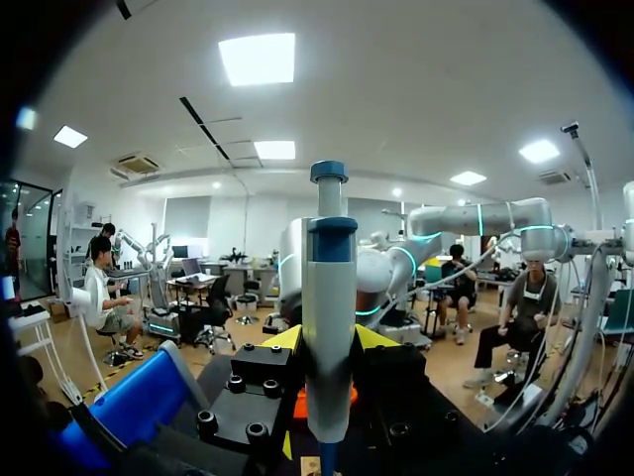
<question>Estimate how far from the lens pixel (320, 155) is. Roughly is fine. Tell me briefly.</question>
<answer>3.2 m, roughly.</answer>
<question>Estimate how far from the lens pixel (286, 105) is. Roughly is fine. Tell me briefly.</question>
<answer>1.8 m, roughly.</answer>
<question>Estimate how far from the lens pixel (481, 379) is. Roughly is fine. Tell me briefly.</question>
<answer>1.2 m, roughly.</answer>
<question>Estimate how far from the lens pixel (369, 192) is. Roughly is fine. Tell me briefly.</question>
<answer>5.0 m, roughly.</answer>
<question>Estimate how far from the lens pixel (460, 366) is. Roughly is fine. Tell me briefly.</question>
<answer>1.6 m, roughly.</answer>
